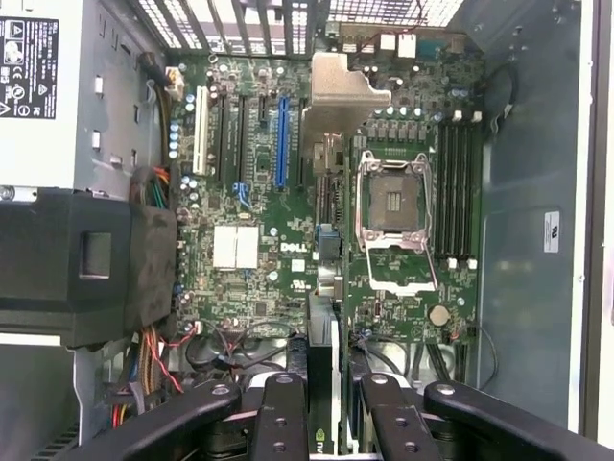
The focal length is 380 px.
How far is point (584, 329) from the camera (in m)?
0.24
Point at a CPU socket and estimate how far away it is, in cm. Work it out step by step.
Pixel: (393, 187)
Edge pixels: (355, 224), (431, 221)
Apparent size = sqrt((431 - 355)^2 + (224 - 221)^2) = 76 px
Actual size ≈ 7.8 cm
Distance from the camera = focal length * actual size / apparent size = 380 * 7.8 / 76 = 39.0 cm
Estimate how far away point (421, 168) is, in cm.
38.3
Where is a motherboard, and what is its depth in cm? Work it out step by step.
Pixel: (261, 206)
Edge pixels: (179, 187), (479, 193)
Apparent size = sqrt((479 - 179)^2 + (193 - 187)^2) = 300 px
Actual size ≈ 30.4 cm
Distance from the camera = focal length * actual size / apparent size = 380 * 30.4 / 300 = 38.5 cm
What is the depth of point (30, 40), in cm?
23.6
